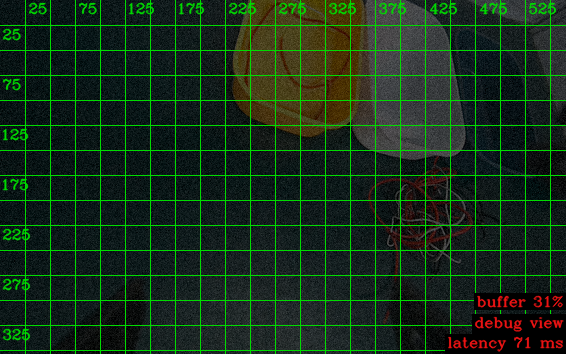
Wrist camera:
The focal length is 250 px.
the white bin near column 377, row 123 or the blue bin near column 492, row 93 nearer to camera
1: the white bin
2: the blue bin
1
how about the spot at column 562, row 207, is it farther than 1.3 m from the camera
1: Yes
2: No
2
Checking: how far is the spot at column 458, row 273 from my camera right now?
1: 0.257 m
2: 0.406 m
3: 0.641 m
2
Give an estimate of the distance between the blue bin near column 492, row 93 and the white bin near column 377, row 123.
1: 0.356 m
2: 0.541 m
1
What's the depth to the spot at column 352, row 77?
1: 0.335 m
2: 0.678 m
1
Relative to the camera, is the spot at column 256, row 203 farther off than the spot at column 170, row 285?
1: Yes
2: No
1
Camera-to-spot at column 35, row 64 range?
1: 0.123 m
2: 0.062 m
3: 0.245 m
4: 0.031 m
3
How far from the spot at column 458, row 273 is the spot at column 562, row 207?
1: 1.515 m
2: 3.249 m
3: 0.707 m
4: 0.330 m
4
